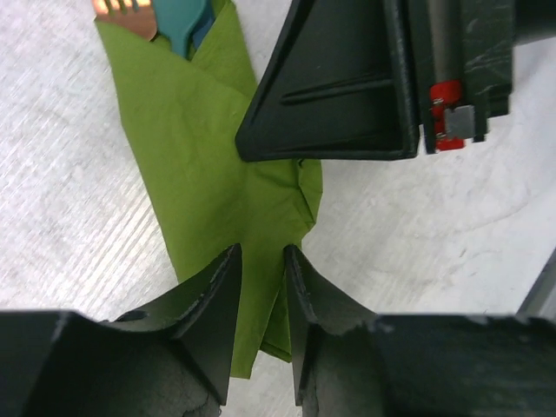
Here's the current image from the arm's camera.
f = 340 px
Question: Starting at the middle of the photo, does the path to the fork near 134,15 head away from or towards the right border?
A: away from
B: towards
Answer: A

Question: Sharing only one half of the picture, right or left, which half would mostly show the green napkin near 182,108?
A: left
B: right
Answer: A

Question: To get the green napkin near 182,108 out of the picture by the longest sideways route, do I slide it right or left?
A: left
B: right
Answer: B

